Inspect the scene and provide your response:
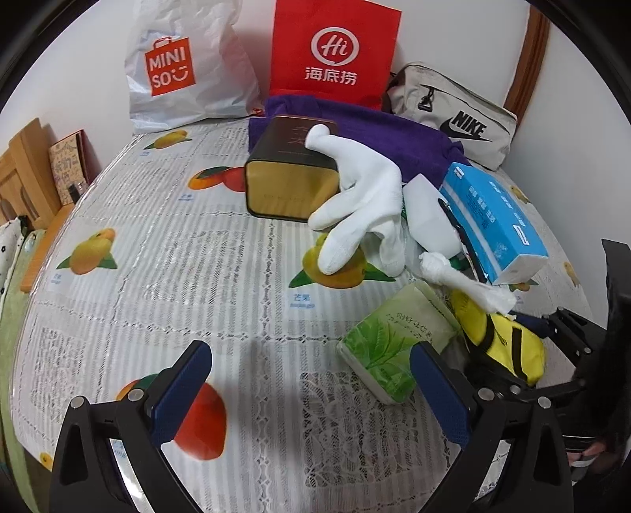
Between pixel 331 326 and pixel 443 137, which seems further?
pixel 443 137

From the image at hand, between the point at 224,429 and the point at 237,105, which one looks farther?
the point at 237,105

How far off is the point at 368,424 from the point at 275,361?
0.237ft

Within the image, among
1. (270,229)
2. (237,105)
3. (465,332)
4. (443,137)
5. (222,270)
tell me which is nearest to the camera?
(465,332)

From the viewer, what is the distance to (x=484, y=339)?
12.8cm

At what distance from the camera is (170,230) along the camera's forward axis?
198 millimetres

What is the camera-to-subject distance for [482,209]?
213mm

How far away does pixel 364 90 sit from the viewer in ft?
1.186

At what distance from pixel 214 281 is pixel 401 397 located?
150 millimetres

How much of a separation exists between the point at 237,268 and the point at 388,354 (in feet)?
0.415

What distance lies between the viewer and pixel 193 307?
0.158m

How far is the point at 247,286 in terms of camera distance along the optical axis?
0.173m

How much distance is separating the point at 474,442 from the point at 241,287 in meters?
0.165

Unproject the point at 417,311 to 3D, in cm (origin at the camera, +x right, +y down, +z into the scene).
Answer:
(6.8, 2.3, 14.3)

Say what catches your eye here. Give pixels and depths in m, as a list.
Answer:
- white glove [355, 205]: 0.167 m

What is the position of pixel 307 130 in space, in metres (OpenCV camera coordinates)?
(-0.004, -0.143, 0.211)

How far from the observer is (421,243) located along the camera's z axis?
0.636ft

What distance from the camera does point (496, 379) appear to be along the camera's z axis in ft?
0.389
